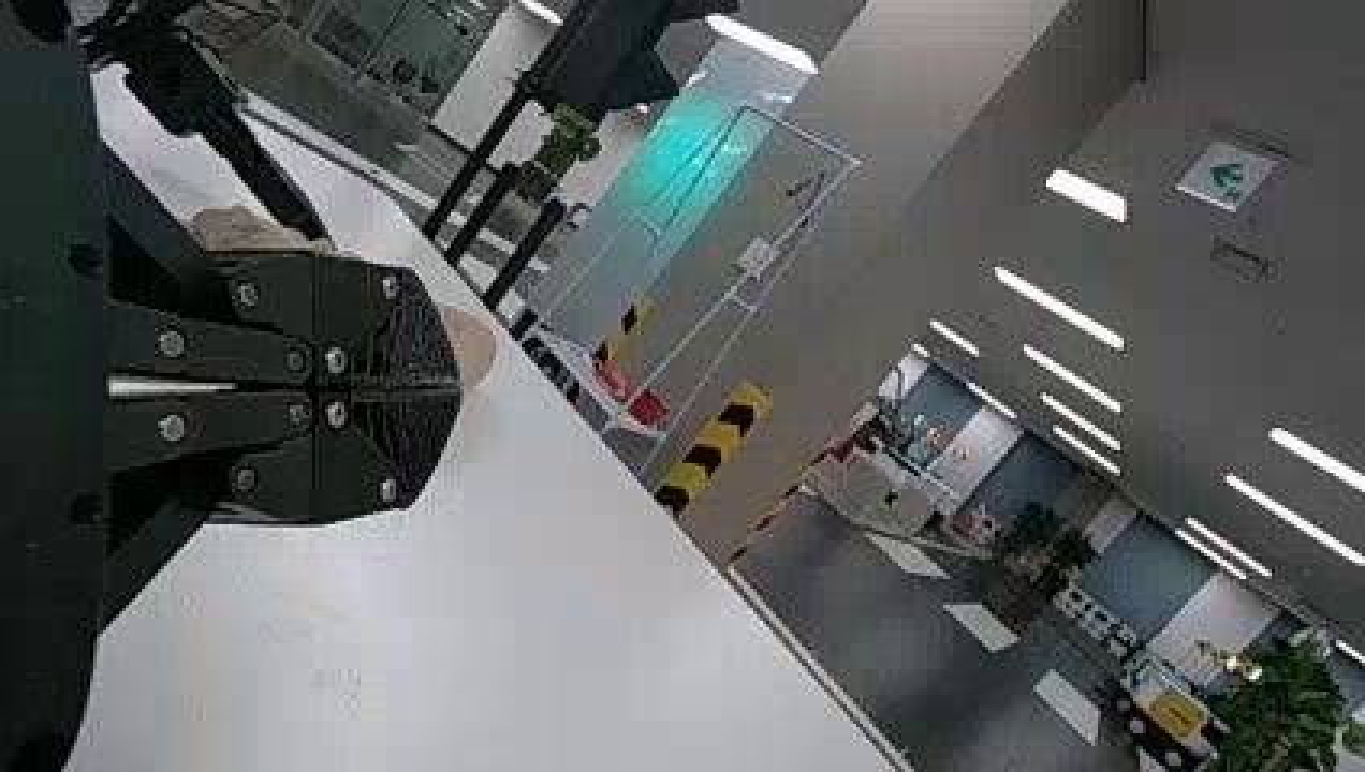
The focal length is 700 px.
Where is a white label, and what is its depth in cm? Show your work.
Position in the image: (1231, 172)
Edges: (1205, 201), (1247, 153)
Size in the image = √((1247 − 1205)² + (201 − 153)²) = 64 px
Actual size ≈ 23.4 cm
Depth = focal length × actual size ÷ size in the image = 700 × 23.4 ÷ 64 = 255.9 cm
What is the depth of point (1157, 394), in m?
6.43
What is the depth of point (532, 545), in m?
0.47
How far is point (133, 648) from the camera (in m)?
0.24
